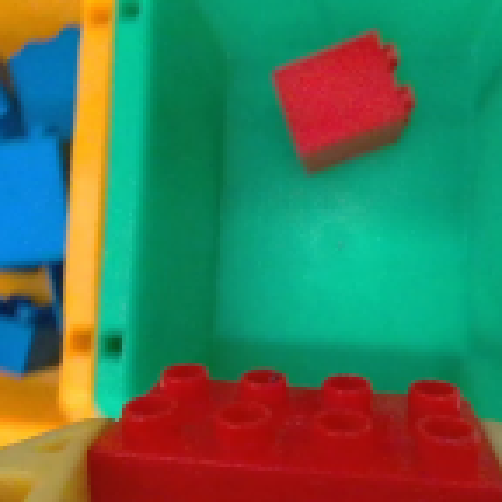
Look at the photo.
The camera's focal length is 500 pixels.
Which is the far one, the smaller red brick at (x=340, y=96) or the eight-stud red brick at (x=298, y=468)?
The smaller red brick is deeper.
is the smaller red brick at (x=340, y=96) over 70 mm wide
nope
